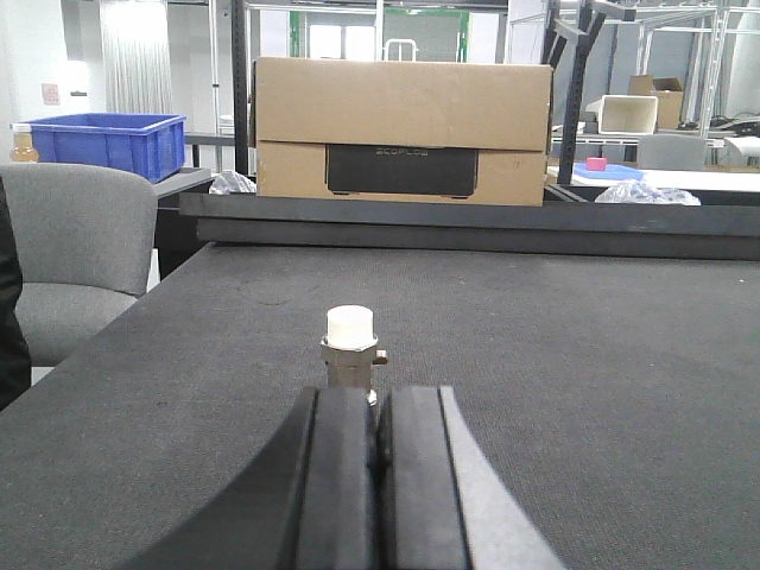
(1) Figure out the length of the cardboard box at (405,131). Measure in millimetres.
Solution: 438 mm
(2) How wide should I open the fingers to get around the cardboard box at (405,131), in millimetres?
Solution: 206 mm
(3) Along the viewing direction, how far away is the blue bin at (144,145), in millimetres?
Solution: 1364 mm
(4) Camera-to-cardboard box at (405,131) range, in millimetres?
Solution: 874 mm
